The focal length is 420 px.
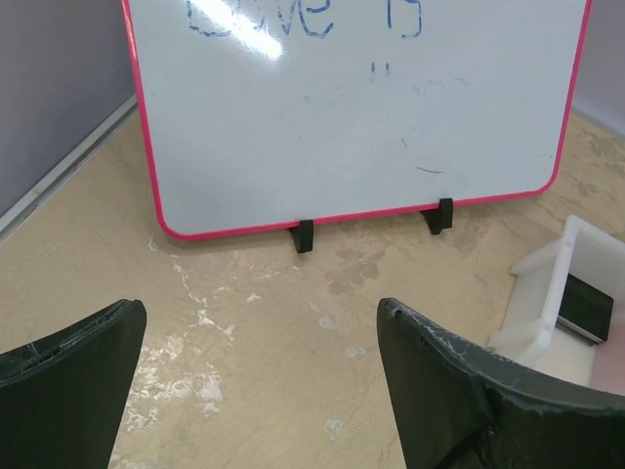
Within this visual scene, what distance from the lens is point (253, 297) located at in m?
0.389

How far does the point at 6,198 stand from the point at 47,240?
7.6cm

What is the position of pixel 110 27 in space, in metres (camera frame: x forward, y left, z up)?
(0.405, 0.202, 0.207)

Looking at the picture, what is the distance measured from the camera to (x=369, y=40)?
14.27 inches

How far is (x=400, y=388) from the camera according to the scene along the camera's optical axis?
0.122 metres

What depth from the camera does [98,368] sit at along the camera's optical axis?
0.341 ft

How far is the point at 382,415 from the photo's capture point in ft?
1.225

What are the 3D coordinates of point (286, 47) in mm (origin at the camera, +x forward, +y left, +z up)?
(344, 22, 153)

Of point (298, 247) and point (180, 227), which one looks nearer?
point (180, 227)

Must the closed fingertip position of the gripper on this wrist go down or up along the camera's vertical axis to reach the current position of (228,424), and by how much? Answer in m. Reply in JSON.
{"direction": "down", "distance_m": 0.131}

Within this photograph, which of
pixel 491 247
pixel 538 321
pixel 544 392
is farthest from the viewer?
pixel 491 247

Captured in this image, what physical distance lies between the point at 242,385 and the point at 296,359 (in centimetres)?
5.3

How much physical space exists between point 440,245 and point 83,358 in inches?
16.23

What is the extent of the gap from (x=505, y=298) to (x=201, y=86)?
1.199ft

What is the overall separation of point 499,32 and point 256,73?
0.226 meters

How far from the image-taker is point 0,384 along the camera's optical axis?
0.068 m

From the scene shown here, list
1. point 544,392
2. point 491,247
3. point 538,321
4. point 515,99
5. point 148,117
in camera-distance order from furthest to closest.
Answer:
point 491,247 → point 515,99 → point 538,321 → point 148,117 → point 544,392

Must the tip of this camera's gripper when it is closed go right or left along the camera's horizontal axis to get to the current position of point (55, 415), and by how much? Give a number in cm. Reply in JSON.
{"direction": "left", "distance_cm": 3.5}

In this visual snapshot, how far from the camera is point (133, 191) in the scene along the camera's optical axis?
0.404 meters

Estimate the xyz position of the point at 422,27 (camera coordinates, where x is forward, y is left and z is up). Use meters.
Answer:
(0.371, -0.095, 0.179)

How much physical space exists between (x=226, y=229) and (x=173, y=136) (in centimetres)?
9.4

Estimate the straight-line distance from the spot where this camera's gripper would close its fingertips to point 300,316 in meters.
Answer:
0.251

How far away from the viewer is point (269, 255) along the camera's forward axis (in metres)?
0.409

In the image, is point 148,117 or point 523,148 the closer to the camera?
point 148,117

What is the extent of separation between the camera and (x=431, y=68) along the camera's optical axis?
0.387 m

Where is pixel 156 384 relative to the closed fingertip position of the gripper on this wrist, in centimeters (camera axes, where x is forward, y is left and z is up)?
(19.3, 11.1, -9.9)
